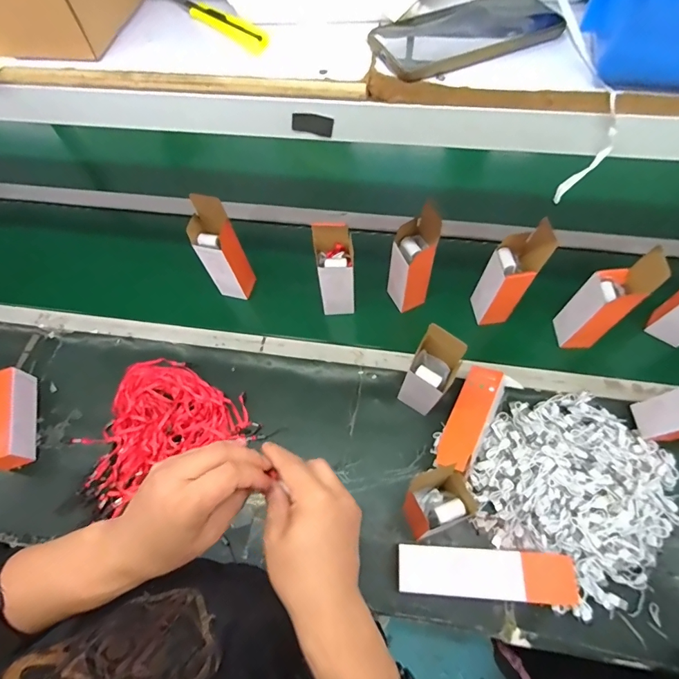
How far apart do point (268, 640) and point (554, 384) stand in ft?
2.172

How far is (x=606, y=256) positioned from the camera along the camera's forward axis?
87.8 centimetres

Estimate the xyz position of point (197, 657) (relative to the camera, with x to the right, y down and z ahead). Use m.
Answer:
(-0.106, 0.238, 0.306)

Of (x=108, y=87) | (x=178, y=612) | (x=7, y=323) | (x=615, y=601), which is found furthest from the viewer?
(x=7, y=323)

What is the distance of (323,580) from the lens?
1.019ft

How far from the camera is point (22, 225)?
44.56 inches

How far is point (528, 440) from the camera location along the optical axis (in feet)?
2.335

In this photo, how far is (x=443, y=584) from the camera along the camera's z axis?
0.599 meters

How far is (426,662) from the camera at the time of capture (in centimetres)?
117.8

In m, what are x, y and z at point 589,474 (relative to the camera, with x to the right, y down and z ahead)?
(0.398, 0.215, 0.651)

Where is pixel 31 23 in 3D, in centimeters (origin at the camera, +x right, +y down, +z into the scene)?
(-28.6, -29.4, 37.9)

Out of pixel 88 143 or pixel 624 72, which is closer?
pixel 624 72

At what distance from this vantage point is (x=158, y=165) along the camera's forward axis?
1173mm

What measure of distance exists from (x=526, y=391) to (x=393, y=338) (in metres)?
0.294

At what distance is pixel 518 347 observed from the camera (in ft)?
2.870

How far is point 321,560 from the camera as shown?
1.030 ft

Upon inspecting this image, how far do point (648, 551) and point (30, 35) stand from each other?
1.030 meters

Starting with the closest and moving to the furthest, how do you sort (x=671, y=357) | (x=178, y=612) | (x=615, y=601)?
(x=178, y=612) → (x=615, y=601) → (x=671, y=357)

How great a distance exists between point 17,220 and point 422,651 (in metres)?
1.682

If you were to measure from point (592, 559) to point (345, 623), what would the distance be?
0.515 metres

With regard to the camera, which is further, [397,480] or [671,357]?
[671,357]

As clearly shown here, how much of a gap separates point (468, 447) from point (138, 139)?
1162 millimetres

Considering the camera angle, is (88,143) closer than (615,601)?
No
